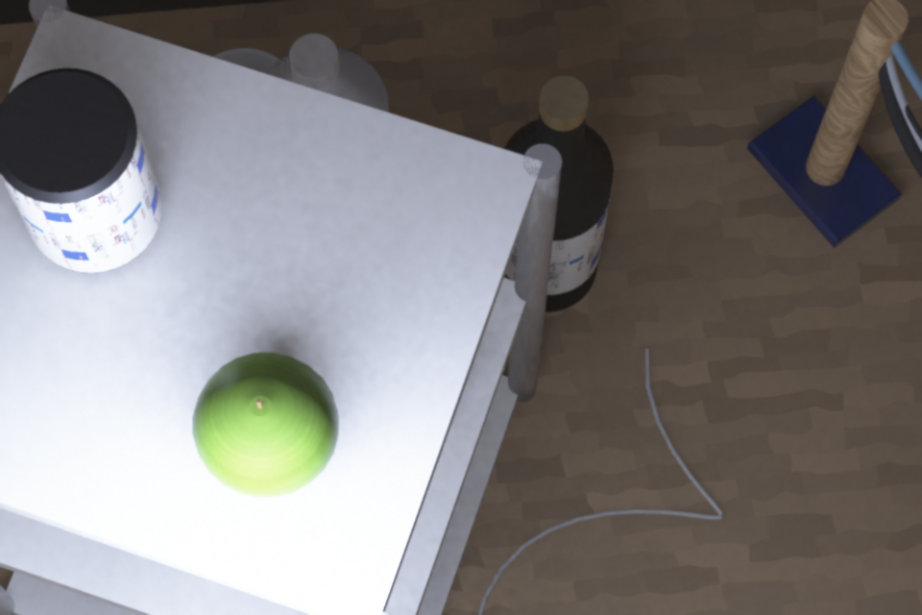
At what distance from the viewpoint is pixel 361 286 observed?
1229mm

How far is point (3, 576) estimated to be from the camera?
63.59 inches

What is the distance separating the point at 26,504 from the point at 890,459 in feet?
2.309

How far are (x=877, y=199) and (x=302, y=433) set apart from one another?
2.275 ft

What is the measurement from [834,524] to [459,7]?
0.489m

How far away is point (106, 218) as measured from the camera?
116.3 centimetres

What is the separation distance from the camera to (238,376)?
114.5 cm

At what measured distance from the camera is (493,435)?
1.632 meters

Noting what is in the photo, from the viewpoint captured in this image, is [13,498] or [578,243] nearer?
[13,498]

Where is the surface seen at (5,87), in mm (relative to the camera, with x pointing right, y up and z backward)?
(-348, 168, -1738)

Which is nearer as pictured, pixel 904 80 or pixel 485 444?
pixel 485 444

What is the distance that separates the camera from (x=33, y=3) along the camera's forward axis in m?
1.284

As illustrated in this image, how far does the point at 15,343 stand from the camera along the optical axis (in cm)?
121.8

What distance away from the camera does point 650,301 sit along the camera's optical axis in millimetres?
1683

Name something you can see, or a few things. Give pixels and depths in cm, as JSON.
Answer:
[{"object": "can", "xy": [79, 169], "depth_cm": 113.2}]

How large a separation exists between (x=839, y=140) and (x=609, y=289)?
0.203 meters

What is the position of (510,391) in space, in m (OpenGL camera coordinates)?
(0.036, -0.061, -1.643)

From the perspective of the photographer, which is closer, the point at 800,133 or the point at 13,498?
the point at 13,498
